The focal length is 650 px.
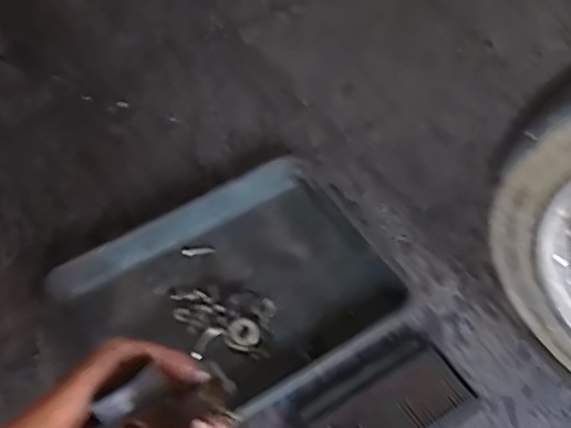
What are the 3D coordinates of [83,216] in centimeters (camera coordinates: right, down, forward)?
(-25.9, 0.4, 83.5)

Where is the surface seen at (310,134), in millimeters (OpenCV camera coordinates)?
(35, -110, 902)

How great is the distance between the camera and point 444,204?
82.7 cm

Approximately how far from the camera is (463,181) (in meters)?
0.841

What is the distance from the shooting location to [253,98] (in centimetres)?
92.4

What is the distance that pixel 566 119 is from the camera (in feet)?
1.266

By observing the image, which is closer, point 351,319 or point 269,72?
point 351,319

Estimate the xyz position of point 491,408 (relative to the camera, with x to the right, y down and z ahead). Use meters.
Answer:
(0.215, 0.203, 0.664)

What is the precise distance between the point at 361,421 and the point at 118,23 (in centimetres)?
79.0

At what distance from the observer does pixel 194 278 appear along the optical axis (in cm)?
77.6

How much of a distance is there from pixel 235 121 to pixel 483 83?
346 mm

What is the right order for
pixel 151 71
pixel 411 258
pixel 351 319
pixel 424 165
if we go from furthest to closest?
pixel 151 71 → pixel 424 165 → pixel 411 258 → pixel 351 319

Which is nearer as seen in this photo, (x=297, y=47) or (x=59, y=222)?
(x=59, y=222)

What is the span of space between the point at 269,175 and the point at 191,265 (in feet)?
0.500

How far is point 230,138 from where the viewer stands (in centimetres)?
91.1

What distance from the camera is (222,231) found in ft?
2.642

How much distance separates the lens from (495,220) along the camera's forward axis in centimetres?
51.4

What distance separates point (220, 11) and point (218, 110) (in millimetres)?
231

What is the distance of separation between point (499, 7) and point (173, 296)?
0.692 m

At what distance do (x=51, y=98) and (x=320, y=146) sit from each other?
405mm

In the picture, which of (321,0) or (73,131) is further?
(321,0)

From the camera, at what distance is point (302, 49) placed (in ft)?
3.380

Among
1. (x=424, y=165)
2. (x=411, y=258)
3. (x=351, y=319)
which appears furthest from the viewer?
(x=424, y=165)
